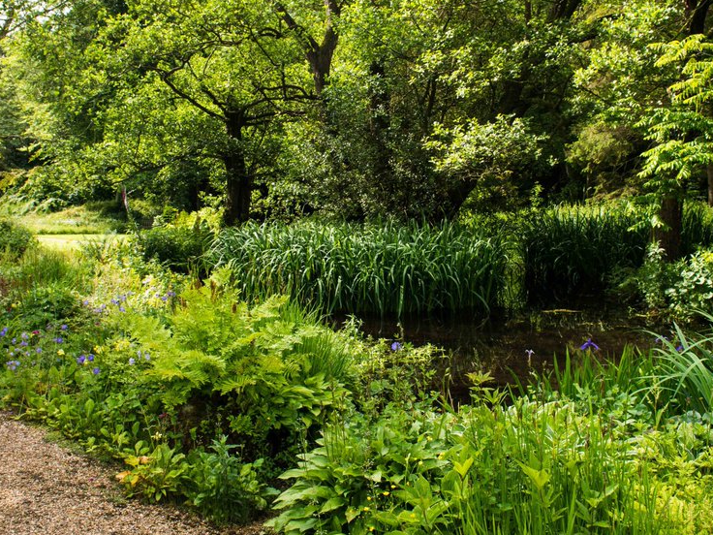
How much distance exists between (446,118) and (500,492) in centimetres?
805

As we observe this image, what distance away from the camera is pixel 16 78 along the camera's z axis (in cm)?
2077

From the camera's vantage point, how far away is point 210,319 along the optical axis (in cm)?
331

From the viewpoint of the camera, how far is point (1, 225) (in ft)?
41.9

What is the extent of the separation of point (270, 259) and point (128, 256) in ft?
7.62

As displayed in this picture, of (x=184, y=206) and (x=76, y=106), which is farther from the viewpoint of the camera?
(x=184, y=206)

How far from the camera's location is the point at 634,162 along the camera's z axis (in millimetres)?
13838

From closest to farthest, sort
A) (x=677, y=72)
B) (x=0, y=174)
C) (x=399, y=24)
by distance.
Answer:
(x=677, y=72), (x=399, y=24), (x=0, y=174)

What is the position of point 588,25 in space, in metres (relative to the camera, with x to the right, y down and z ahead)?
(3.42, -3.56, 8.42)

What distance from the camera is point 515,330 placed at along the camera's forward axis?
7.07 m

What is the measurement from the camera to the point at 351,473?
238 cm

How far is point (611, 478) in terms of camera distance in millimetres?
2064

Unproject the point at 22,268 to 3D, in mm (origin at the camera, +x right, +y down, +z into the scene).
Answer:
(-4267, 8, 7699)

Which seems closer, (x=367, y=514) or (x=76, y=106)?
(x=367, y=514)

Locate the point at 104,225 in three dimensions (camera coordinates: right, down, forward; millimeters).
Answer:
(-8684, -1480, 20573)

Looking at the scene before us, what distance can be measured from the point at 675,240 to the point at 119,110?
9594 mm

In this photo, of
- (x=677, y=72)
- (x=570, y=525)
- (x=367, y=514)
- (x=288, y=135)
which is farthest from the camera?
(x=288, y=135)

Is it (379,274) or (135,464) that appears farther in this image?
(379,274)

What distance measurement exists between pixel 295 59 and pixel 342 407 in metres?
10.8

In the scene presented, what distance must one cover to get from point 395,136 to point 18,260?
5.98 meters

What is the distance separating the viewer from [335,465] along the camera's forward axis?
2.45m

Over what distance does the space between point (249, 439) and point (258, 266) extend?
519 cm

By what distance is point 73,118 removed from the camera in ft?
50.0
